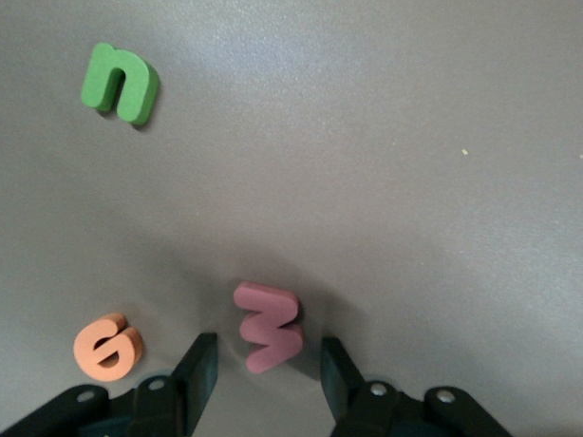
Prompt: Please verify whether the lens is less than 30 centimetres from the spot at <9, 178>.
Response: Yes

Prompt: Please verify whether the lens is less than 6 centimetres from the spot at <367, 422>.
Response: No

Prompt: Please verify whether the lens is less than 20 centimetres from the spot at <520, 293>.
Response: Yes

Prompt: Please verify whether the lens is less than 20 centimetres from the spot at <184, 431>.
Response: Yes

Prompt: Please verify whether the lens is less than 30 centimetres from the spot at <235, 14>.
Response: Yes

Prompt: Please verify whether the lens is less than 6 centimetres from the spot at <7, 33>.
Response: No

